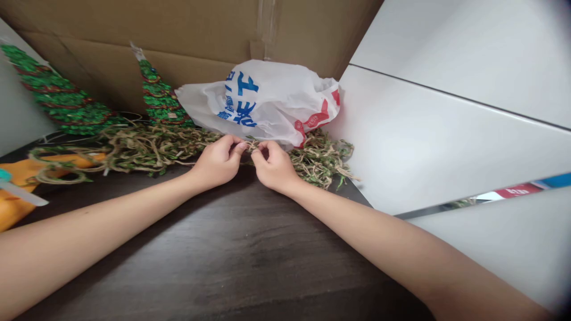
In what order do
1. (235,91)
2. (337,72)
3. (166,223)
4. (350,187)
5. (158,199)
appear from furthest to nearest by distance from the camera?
(337,72) → (350,187) → (235,91) → (166,223) → (158,199)

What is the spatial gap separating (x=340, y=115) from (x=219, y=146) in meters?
0.287

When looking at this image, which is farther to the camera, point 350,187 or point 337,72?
point 337,72

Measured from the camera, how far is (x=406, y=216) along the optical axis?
0.228 metres

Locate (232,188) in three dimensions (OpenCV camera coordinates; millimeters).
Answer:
(-89, 67, 262)

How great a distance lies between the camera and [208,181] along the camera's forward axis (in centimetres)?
21.4

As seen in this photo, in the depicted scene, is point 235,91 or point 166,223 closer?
point 166,223

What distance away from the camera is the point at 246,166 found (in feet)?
0.924

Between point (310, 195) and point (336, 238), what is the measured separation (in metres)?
0.097

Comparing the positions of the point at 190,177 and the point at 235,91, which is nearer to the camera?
the point at 190,177

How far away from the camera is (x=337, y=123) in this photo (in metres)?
0.346

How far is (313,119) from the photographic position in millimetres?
285

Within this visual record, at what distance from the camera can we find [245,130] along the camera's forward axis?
0.314m

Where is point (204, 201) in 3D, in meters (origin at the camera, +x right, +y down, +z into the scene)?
(-0.127, 0.089, 0.238)

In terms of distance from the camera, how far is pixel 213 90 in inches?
9.46

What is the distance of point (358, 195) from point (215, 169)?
0.934ft

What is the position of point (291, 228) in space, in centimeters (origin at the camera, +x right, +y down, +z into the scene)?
(1.7, 13.8, 22.1)

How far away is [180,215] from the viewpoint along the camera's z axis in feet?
0.708

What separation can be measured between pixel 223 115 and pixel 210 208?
8.21 inches

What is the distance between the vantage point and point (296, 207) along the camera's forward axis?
25.0cm

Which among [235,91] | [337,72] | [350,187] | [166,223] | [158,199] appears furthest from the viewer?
[337,72]

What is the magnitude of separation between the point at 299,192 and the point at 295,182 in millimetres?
22

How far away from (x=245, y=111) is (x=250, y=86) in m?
0.050
